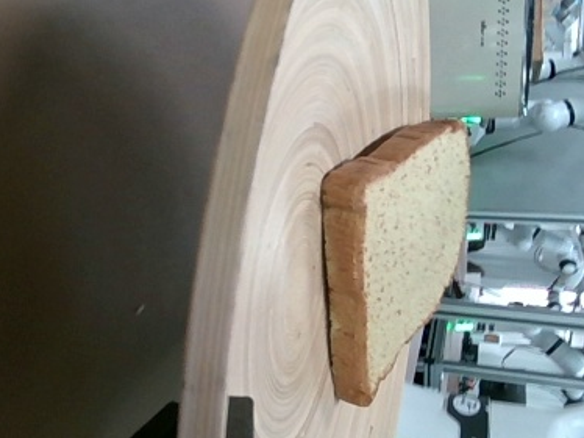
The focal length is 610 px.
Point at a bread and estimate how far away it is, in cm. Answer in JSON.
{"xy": [403, 244], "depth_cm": 23.8}
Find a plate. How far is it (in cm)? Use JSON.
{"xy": [295, 276], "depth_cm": 19.7}
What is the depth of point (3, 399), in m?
0.188
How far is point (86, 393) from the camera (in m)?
0.227
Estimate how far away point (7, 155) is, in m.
0.186
